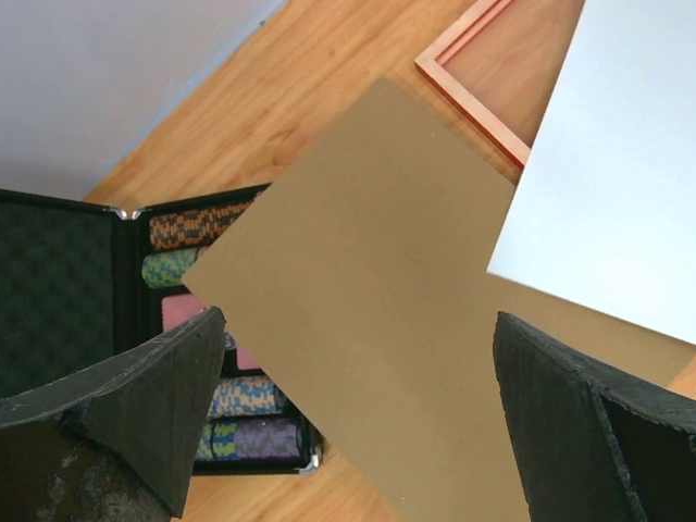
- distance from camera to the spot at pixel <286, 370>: 46.4 centimetres.
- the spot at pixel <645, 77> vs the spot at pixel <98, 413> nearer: The spot at pixel <98, 413>.
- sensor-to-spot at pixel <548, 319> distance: 43.4 centimetres.
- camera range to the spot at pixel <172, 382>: 10.9 centimetres.
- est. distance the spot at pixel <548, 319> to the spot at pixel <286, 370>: 25.6 centimetres.
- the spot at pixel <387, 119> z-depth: 49.2 centimetres.
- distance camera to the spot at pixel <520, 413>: 12.1 centimetres.
